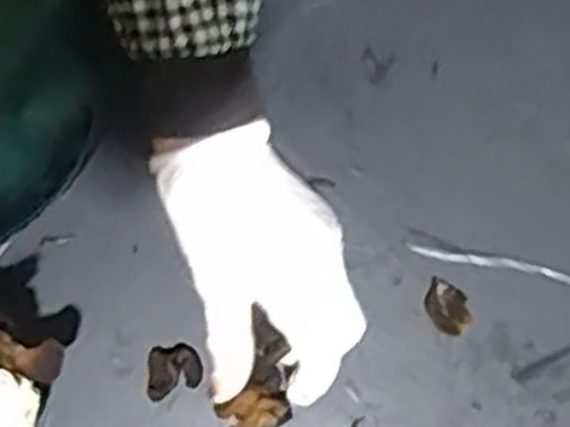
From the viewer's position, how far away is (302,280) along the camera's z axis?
441 mm

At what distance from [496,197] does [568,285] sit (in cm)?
6.3

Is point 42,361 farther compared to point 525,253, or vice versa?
point 525,253

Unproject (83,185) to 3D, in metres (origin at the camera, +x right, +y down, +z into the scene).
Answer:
(-0.112, -0.016, 0.520)

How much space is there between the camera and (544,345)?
508 mm

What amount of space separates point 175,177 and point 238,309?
70 millimetres

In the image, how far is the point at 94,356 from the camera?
1.660 ft

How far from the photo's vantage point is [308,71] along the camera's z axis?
541 millimetres

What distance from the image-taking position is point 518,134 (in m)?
0.528

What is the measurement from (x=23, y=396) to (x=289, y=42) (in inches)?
9.80

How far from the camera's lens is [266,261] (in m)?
0.441

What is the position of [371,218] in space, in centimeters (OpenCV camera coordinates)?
(4.9, 0.3, 52.1)

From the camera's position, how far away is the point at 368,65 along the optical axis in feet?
1.769

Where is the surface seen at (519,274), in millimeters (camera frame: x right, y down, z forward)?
(131, 34, 515)

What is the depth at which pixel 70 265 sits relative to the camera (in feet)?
1.692

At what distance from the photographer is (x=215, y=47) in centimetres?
41.8

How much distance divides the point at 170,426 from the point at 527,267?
21.4 cm

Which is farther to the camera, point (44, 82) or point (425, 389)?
point (425, 389)

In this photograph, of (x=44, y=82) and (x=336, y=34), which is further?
(x=336, y=34)

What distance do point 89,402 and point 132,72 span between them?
17.7cm
